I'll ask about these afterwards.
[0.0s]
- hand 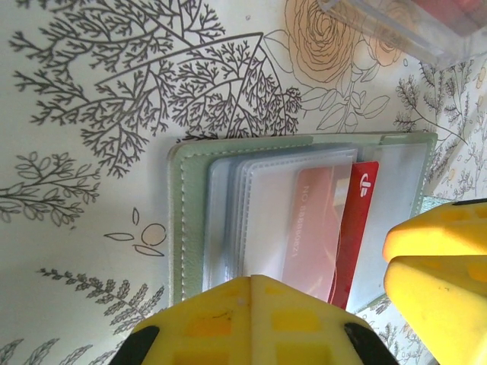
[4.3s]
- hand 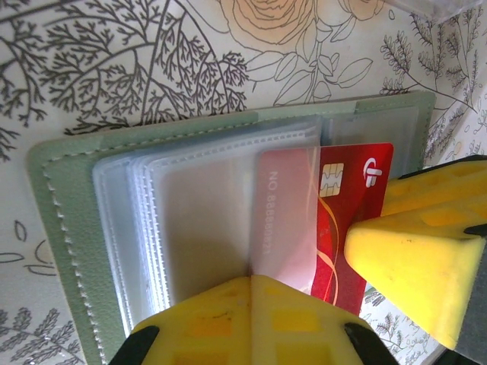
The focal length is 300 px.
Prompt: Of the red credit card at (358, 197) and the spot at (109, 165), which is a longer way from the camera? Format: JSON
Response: {"answer": "red credit card at (358, 197)"}

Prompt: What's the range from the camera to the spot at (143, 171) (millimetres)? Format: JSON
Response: {"answer_mm": 63}

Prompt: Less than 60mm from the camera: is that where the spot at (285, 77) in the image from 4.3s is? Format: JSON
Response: {"answer": false}

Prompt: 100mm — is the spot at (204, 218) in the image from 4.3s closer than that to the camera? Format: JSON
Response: {"answer": true}

